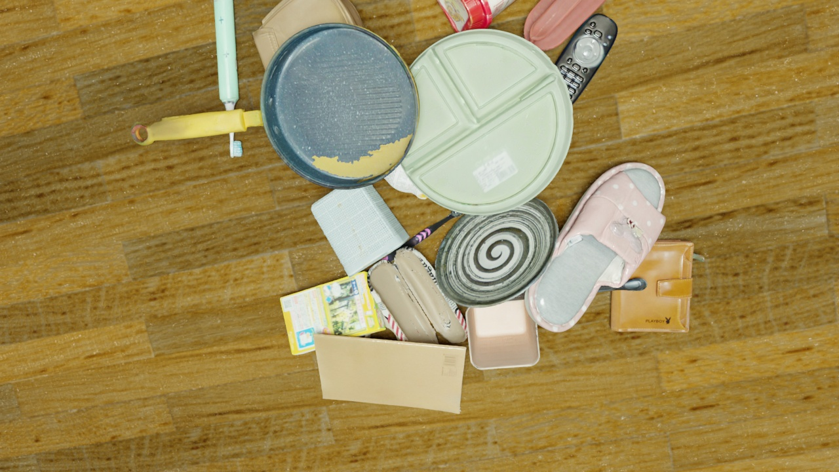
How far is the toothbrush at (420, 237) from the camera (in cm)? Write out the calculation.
Opposite edges: (385, 261), (455, 212)
Physical size parallel to the image plane ≈ 12.4 cm
Size in the image = √((455 - 385)² + (261 - 212)²) = 85 px
Focal length ≈ 600 px
Depth = focal length × physical size / size in the image = 600 × 12.4 / 85 = 87.5 cm
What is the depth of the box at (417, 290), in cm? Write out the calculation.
Opposite edges: (399, 248), (458, 343)
Physical size parallel to the image plane ≈ 15.7 cm
Size in the image = √((458 - 399)² + (343 - 248)²) = 112 px
Depth = focal length × physical size / size in the image = 600 × 15.7 / 112 = 84.1 cm
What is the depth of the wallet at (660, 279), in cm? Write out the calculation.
Opposite edges: (659, 240), (659, 332)
Physical size parallel to the image plane ≈ 12.9 cm
Size in the image = 332 - 240 = 92 px
Depth = focal length × physical size / size in the image = 600 × 12.9 / 92 = 84.1 cm
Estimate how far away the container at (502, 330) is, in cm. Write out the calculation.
Opposite edges: (468, 334), (538, 334)
Physical size parallel to the image plane ≈ 9.6 cm
Size in the image = 538 - 468 = 70 px
Depth = focal length × physical size / size in the image = 600 × 9.6 / 70 = 82.3 cm
